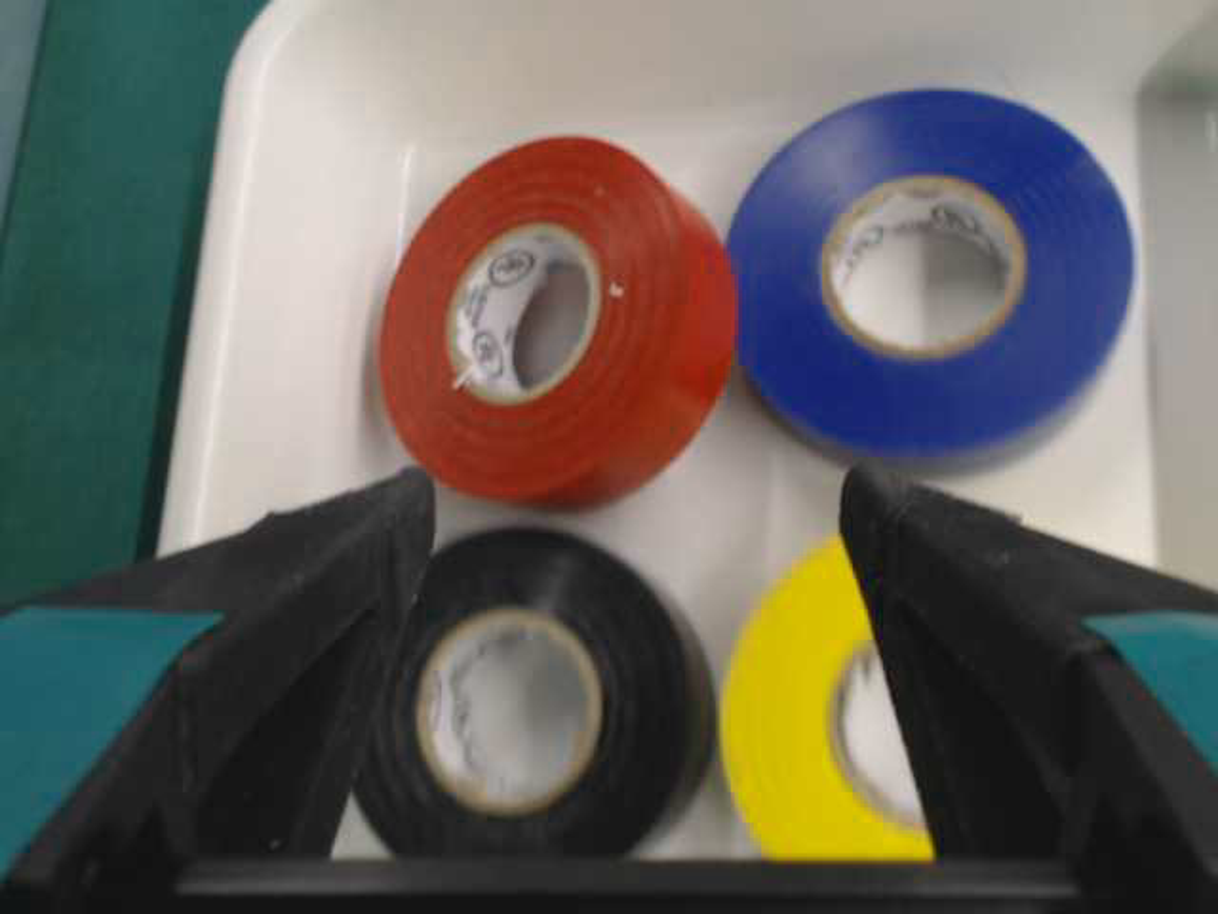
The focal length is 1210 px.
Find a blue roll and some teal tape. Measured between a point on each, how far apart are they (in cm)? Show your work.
Blue roll: at (1024, 181), depth ≈ 22.3 cm
Teal tape: at (78, 667), depth ≈ 9.5 cm
Offset across the image ≈ 13.8 cm
Depth offset = 22.3 - 9.5 = 12.8 cm
Straight-line distance = √(offset across the image² + depth offset²) = √(13.8² + 12.8²) = 18.8 cm
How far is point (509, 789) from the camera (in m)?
0.229
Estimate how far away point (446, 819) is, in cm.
22.1
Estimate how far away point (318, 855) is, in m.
0.129
